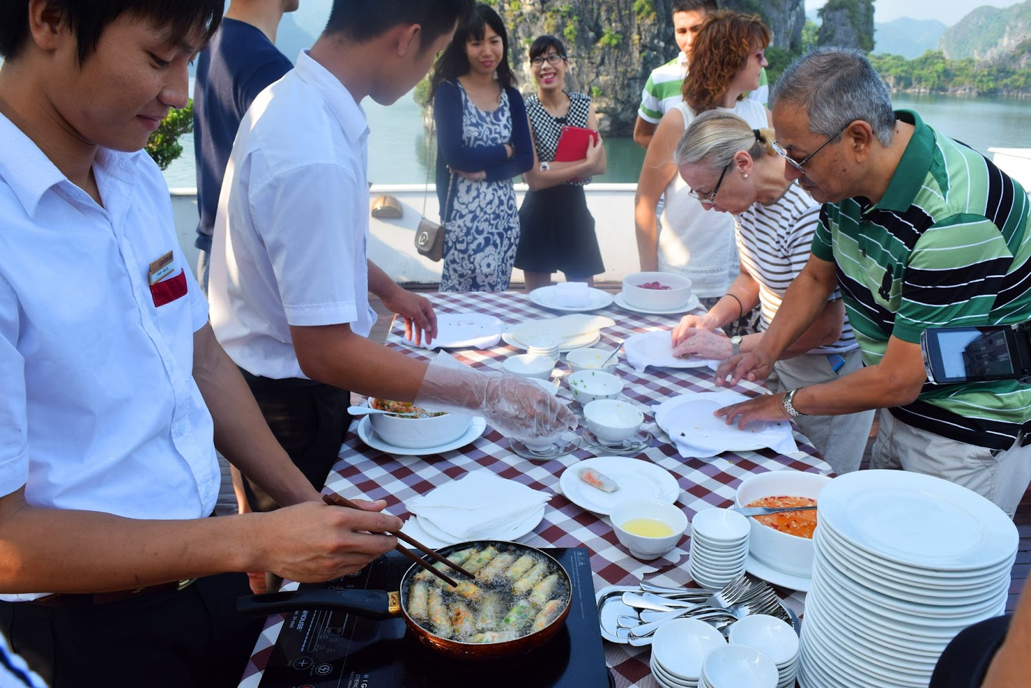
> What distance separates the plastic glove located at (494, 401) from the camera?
roughly 134.6 cm
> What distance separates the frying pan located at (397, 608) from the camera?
roughly 93.1 cm
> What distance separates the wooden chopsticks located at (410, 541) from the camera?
roughly 96.5 cm
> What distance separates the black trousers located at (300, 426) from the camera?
roughly 154.2 cm
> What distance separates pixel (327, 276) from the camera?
roughly 122.8 cm
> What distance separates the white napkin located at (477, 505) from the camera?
roughly 121.2 cm
